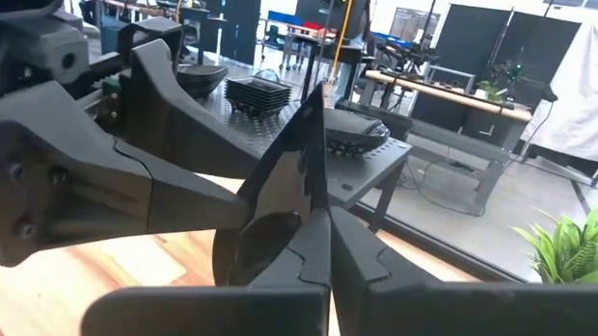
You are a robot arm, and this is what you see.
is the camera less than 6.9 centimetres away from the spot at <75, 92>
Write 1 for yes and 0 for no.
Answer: 0
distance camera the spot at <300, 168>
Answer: Its depth is about 10.9 centimetres.
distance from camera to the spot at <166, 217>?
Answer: Around 11.2 centimetres.
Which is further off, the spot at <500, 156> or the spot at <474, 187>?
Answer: The spot at <474, 187>, by depth.
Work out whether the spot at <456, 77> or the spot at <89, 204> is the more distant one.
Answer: Farther: the spot at <456, 77>
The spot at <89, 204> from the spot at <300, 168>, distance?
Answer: It's about 7.6 centimetres.
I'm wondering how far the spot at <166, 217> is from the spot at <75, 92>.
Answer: Just about 7.3 centimetres.
